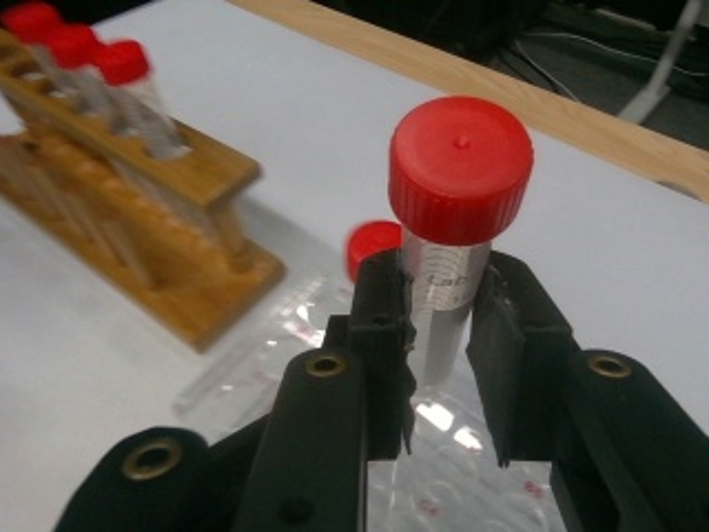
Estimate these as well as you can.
Give me the width of the red cap at 461,145, please. A rough figure will do. -> 2 cm
